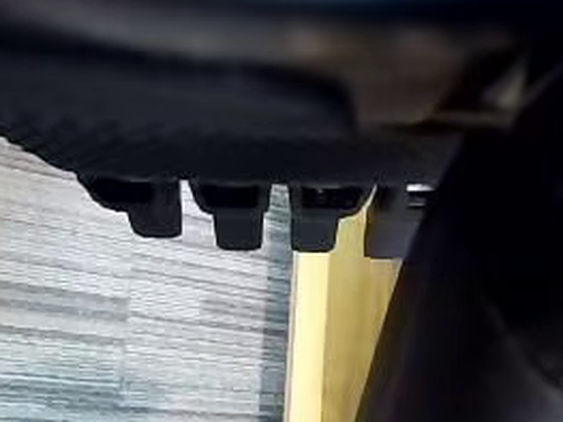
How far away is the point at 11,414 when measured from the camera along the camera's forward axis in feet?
1.693

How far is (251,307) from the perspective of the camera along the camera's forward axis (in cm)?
62.9

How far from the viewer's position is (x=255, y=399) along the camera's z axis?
23.96 inches

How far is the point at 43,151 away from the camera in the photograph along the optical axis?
6.6 centimetres

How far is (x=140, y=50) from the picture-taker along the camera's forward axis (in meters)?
0.046

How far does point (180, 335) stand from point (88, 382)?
0.093 metres

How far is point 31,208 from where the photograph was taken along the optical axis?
562 millimetres

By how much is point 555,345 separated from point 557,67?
19 mm

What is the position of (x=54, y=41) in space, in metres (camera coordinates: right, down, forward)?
(-0.015, -0.011, 0.046)

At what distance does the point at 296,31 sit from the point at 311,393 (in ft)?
1.683

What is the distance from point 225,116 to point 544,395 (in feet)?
0.100

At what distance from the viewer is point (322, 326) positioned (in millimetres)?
541

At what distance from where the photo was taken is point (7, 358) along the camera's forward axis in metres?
0.525

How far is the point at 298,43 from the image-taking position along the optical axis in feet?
0.147

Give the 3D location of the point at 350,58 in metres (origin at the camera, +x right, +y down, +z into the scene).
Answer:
(0.005, -0.010, 0.045)

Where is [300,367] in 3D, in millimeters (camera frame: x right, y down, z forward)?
(16, 136, 538)
